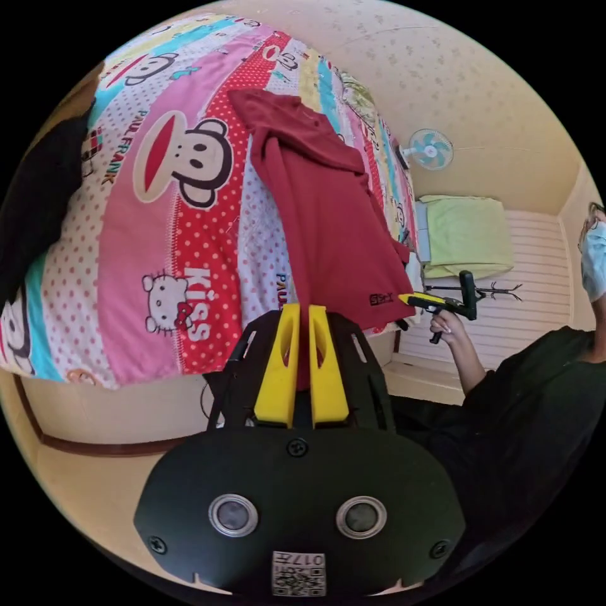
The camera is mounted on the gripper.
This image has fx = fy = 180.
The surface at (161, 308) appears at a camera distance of 19 cm.
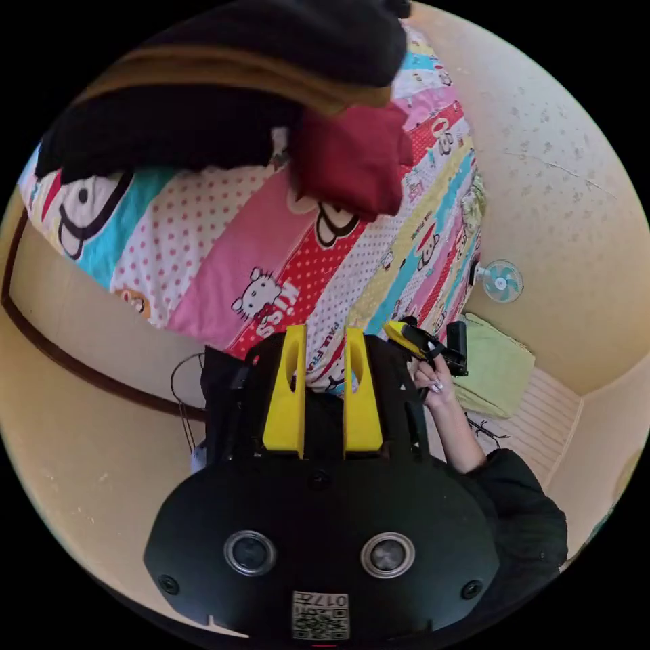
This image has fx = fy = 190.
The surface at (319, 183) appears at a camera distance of 25 cm.
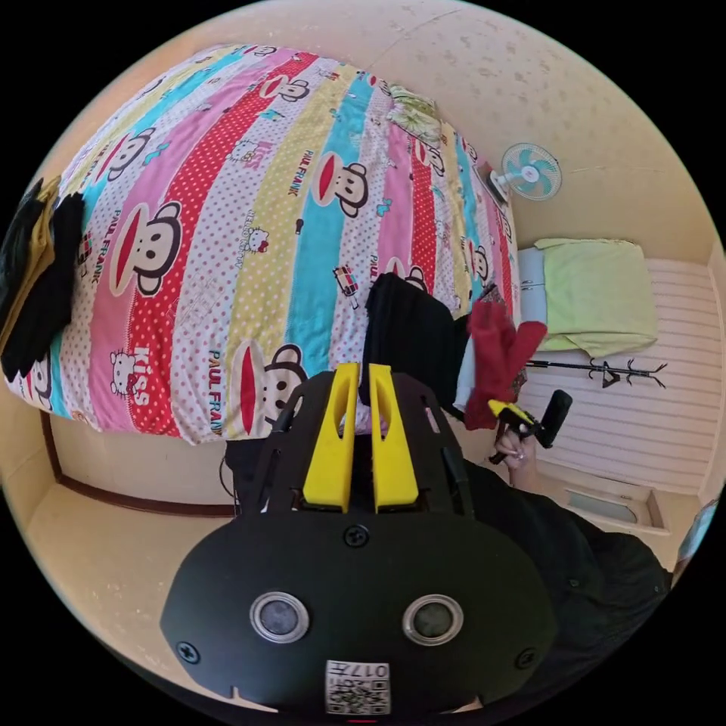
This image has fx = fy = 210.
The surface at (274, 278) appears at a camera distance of 39 cm.
